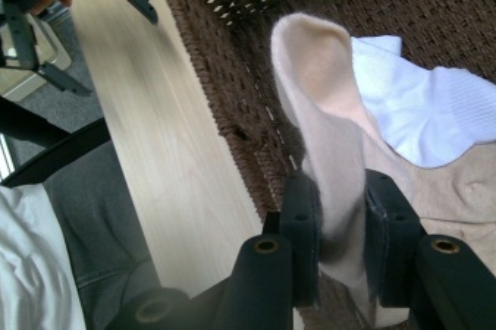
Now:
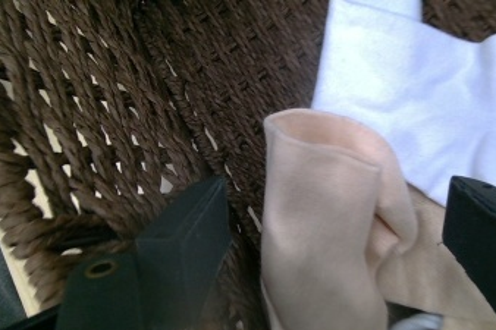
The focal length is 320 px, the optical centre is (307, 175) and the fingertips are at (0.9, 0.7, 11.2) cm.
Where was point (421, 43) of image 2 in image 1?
[399, 67]
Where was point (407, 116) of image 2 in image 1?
[387, 107]
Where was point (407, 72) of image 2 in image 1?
[389, 82]
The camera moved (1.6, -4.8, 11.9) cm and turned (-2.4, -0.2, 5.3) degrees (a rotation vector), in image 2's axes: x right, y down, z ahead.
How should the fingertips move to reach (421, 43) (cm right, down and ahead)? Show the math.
In image 1: (399, 67)
Lens distortion: small
Corrected for the turn = (399, 67) rotated by (2.4, 0.2, -5.3) degrees = (390, 43)
Parallax in x = 390 - 421 = -31 px
Pixels from centre = 390 - 307 = 83 px
Depth = (focal length × move right - pixels from centre × move ahead) / parallax = (320 × 1.6 - 83 × 11.9) / (-31) = (512 - 987.7) / (-31) = -475.7 / (-31) = 15.3 cm
Right of the camera = (x - centre x) × depth / focal length = (421 - 307) × 15.3 / 320 = 5.5 cm
Down from the camera = (y - centre y) × depth / focal length = (43 - 175) × 15.3 / 320 = -6.3 cm
From the fingertips = (right, down, depth) - fingertips = (5.5, -6.3, 15.3) - (0.9, 0.7, 11.2) = (4.6, -7.0, 4.1) cm
Between the fingers? no
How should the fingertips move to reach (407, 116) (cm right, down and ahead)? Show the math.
In image 1: (387, 107)
Lens distortion: small
Corrected for the turn = (387, 107) rotated by (2.4, 0.2, -5.3) degrees = (382, 86)
Parallax in y = 86 - 116 = -30 px
Pixels from centre = 86 - 175 = -89 px
Depth = (focal length × move down - pixels from centre × move ahead) / parallax = (320 × (-4.8) - (-89) × 11.9) / (-30) = (-1536 - (-1059.1)) / (-30) = -476.9 / (-30) = 15.9 cm
Right of the camera = (x - centre x) × depth / focal length = (407 - 307) × 15.9 / 320 = 5.0 cm
Down from the camera = (y - centre y) × depth / focal length = (116 - 175) × 15.9 / 320 = -2.9 cm
From the fingertips = (right, down, depth) - fingertips = (5.0, -2.9, 15.9) - (0.9, 0.7, 11.2) = (4.1, -3.6, 4.7) cm
Between the fingers? no
